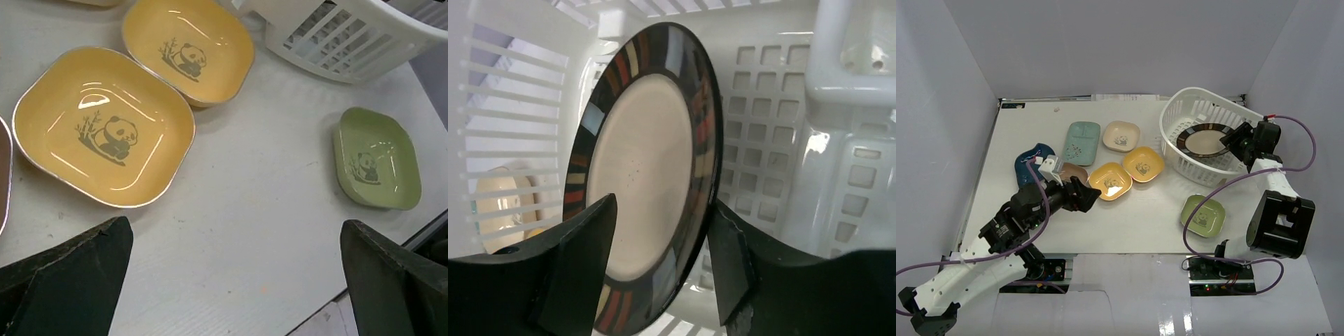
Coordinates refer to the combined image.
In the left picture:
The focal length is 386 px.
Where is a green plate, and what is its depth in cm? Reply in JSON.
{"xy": [377, 160], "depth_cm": 56.8}
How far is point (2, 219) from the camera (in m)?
0.287
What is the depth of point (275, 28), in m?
0.483
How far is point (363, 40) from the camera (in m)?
0.477
